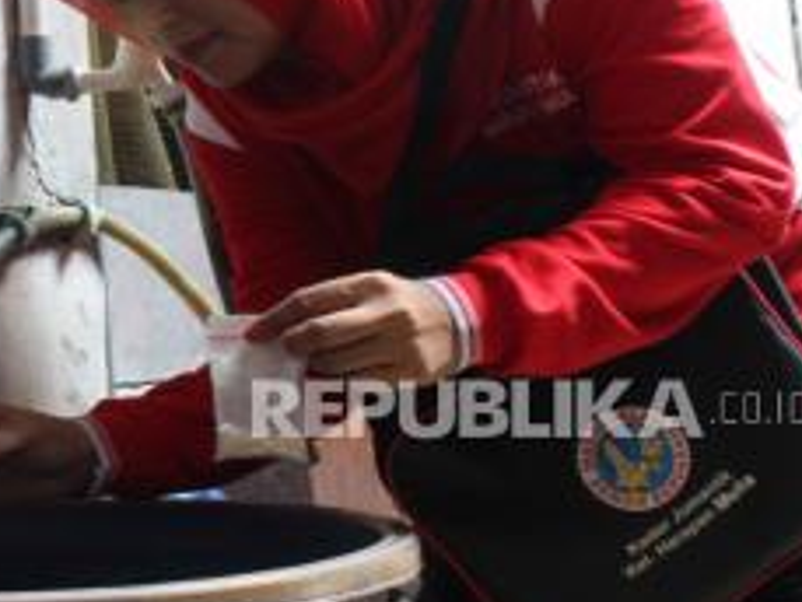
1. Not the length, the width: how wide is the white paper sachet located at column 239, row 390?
Around 0.2 feet.
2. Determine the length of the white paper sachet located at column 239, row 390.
Around 0.3 feet.
